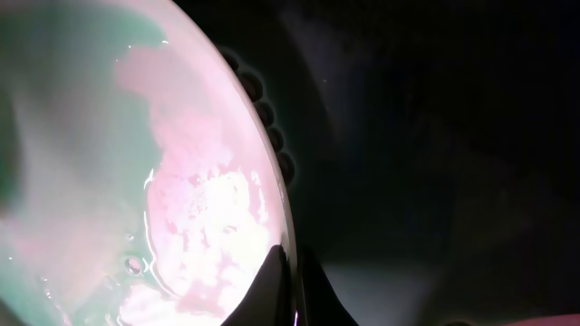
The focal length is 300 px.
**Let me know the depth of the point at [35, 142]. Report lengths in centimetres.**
Roughly 11.2 cm.

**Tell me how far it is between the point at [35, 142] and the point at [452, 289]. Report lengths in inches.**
It comes to 6.1 in.

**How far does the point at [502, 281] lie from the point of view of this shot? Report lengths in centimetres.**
Roughly 8.8 cm.

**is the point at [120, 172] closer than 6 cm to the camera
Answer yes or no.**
no

